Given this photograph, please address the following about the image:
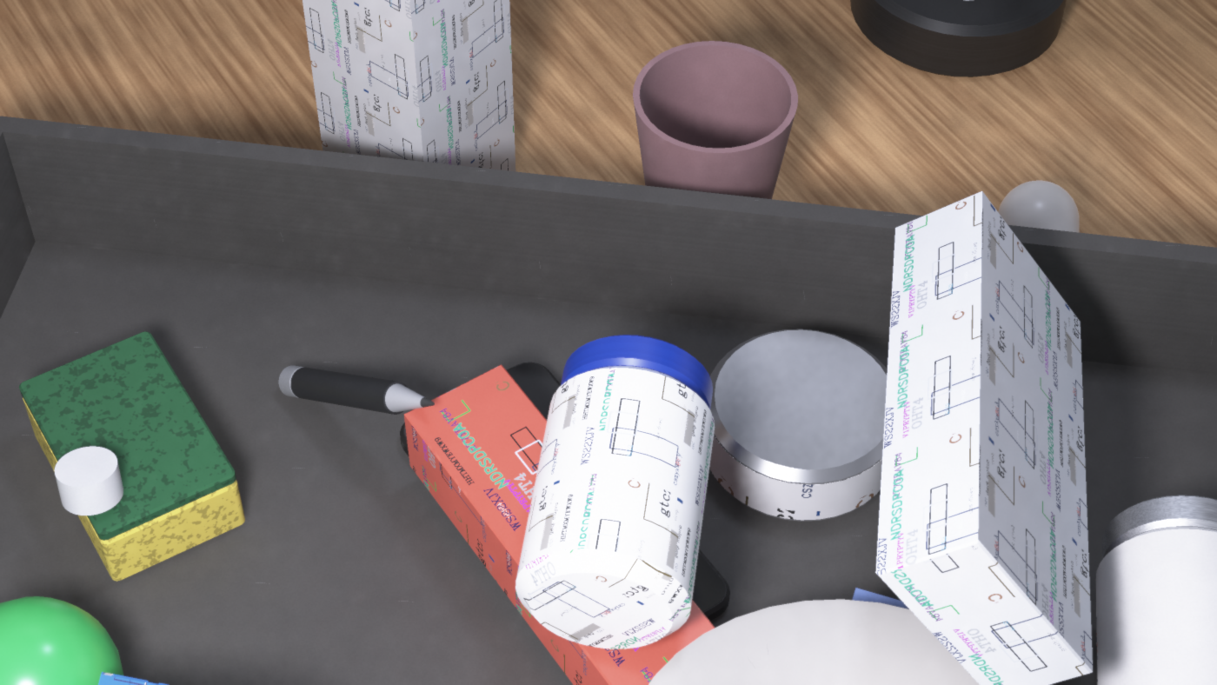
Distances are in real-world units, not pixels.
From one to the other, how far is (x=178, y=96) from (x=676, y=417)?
1.321 ft

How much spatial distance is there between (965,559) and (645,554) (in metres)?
0.114

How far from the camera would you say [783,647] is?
0.761 m

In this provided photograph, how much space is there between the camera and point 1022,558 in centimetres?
70.4

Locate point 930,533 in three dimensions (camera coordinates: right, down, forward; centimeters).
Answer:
(11.0, 6.5, 69.3)

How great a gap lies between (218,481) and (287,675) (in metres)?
0.085

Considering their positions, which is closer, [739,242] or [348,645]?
[348,645]

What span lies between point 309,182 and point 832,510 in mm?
276

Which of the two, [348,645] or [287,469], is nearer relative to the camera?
[348,645]

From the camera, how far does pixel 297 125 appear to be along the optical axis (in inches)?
40.42

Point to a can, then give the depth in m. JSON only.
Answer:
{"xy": [799, 424], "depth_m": 0.855}

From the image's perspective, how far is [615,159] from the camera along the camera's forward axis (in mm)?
1012

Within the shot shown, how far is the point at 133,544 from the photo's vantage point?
0.828m

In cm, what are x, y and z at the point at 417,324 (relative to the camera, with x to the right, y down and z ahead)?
(-8.8, -0.8, 93.6)

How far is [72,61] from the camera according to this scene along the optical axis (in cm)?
105.7

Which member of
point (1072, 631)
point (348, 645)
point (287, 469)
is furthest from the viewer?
point (287, 469)

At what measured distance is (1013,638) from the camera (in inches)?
28.01

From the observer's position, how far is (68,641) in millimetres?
743

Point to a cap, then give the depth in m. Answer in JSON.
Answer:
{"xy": [89, 481], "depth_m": 0.806}
